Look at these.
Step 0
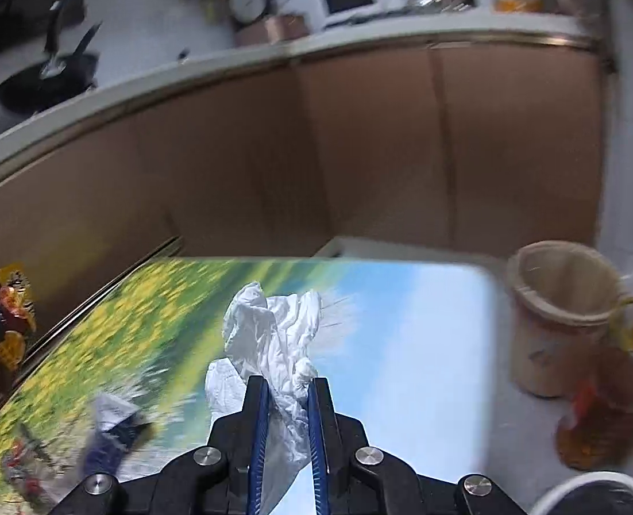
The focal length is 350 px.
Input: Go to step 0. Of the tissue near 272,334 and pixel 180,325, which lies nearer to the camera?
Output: The tissue near 272,334.
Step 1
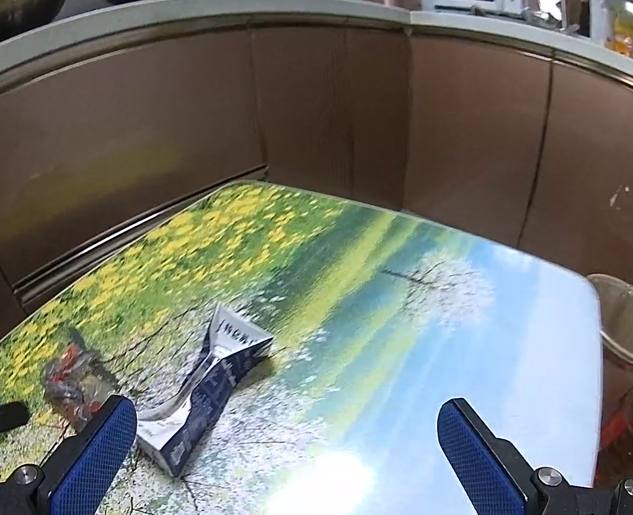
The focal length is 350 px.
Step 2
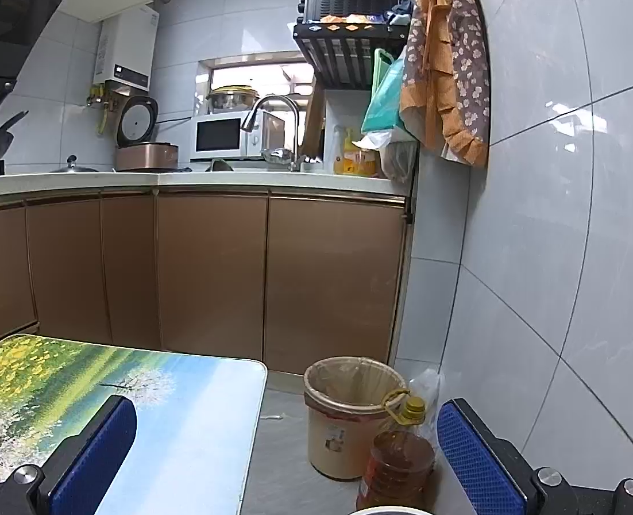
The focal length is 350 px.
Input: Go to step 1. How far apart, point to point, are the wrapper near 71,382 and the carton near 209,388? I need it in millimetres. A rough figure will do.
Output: ~137 millimeters.
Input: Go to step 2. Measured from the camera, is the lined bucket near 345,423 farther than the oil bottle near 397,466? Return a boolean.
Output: True
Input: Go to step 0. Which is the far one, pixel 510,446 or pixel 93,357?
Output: Pixel 510,446.
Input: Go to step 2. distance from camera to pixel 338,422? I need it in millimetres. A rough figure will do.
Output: ~789 millimeters.
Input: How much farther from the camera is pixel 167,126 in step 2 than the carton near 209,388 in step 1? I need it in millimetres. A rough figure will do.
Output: 1545 millimeters.
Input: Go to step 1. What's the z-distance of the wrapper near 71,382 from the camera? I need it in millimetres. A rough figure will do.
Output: ~240 millimeters.
